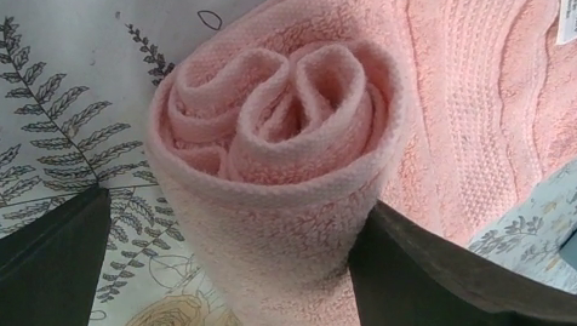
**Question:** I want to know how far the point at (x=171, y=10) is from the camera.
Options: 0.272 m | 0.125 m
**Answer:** 0.125 m

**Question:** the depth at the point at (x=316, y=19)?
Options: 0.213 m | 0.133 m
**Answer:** 0.133 m

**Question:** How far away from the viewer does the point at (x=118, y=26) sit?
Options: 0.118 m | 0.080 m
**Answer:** 0.118 m

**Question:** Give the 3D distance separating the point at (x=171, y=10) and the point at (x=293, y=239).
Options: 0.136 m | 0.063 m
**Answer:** 0.063 m

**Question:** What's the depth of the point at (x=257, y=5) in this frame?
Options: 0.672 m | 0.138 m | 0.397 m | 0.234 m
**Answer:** 0.138 m

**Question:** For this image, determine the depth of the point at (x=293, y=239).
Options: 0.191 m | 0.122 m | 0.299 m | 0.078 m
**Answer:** 0.122 m

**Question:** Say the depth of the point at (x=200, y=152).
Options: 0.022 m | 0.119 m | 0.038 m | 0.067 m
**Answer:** 0.119 m

